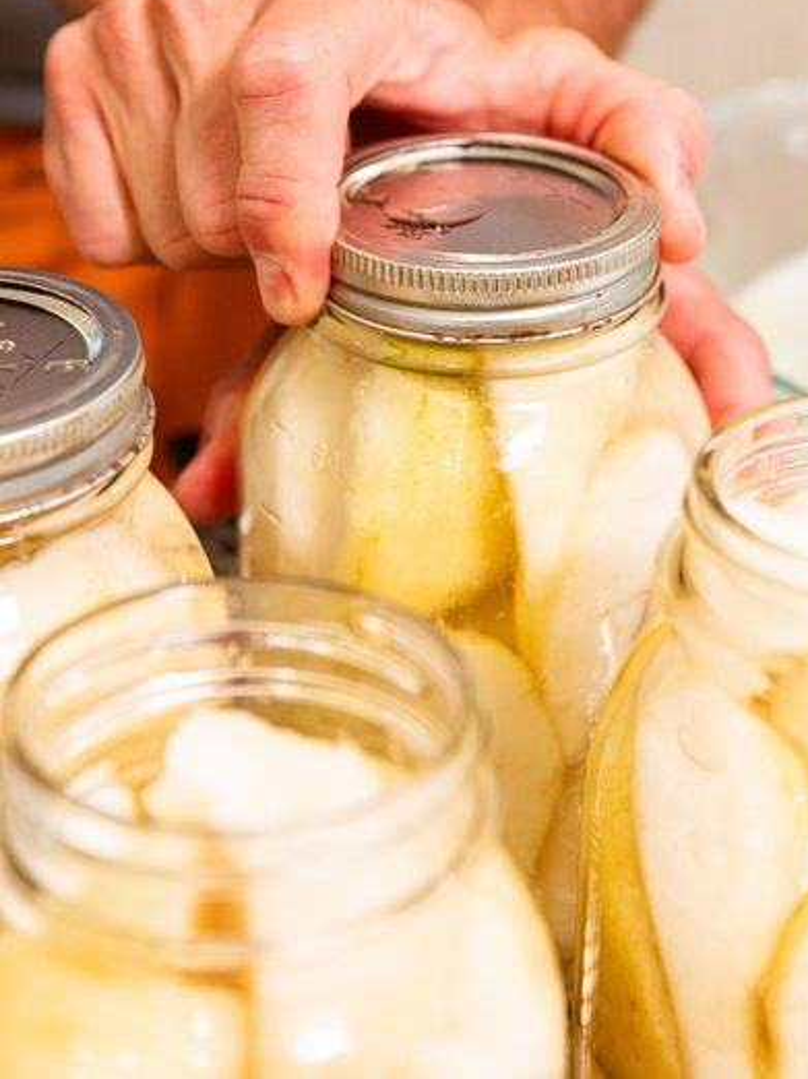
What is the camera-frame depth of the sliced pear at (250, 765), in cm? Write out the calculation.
Edges: (160, 762), (387, 787)
Physical size parallel to the image plane ≈ 3.9 cm
Apparent size = √((387 − 160)² + (787 − 762)²) = 228 px
Focal length ≈ 1820 px
Depth = focal length × physical size / apparent size = 1820 × 3.9 / 228 = 31.1 cm
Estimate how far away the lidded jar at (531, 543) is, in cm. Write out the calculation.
Edges: (400, 143), (562, 953)
Physical size parallel to the image plane ≈ 20.7 cm
Apparent size = √((562 − 400)² + (953 − 143)²) = 826 px
Depth = focal length × physical size / apparent size = 1820 × 20.7 / 826 = 45.6 cm
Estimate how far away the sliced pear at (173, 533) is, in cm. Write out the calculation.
Edges: (142, 476), (209, 579)
Physical size parallel to the image plane ≈ 2.9 cm
Apparent size = √((209 − 142)² + (579 − 476)²) = 123 px
Depth = focal length × physical size / apparent size = 1820 × 2.9 / 123 = 42.9 cm
